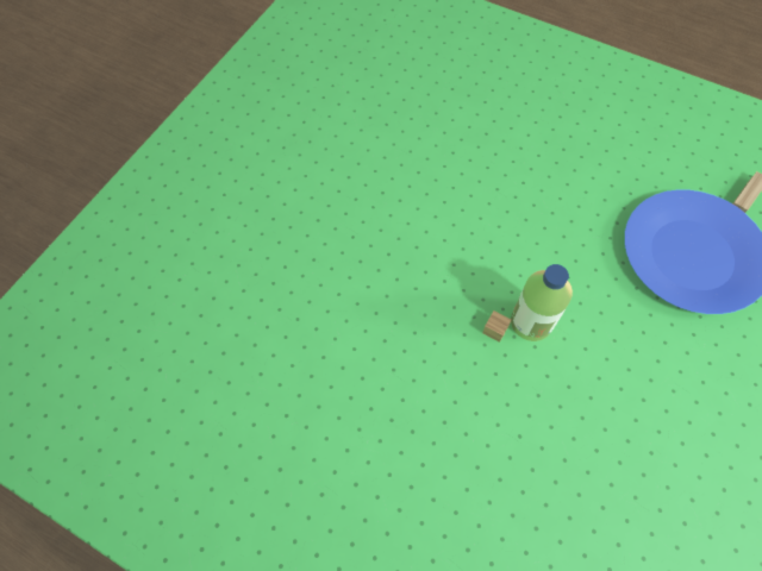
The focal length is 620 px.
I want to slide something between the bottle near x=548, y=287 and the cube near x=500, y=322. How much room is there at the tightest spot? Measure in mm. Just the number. 6
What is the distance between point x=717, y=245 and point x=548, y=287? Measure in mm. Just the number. 364
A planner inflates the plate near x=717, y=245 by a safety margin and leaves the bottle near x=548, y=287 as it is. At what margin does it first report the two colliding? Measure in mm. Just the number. 142
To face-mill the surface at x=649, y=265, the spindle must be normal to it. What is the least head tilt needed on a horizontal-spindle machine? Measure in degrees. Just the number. 69
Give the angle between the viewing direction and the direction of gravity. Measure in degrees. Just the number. 27
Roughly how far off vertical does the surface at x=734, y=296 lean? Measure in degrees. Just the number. 68
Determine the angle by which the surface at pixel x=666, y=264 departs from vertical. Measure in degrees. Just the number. 90
